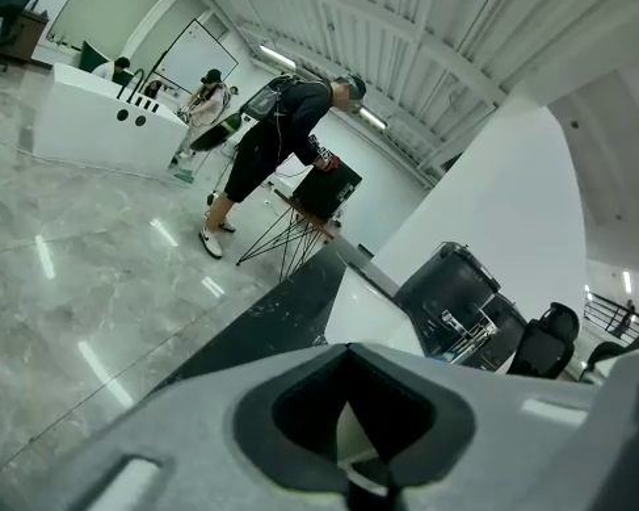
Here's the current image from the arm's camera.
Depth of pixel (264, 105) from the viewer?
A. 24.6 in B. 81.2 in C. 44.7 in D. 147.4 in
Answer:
C
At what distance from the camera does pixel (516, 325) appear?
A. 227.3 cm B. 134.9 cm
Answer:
B
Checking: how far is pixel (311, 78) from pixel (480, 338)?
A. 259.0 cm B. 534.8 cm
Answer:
B
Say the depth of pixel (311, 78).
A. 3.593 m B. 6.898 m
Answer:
A
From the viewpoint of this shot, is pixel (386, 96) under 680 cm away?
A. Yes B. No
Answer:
A
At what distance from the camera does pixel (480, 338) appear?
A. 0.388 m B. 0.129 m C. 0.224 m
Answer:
A
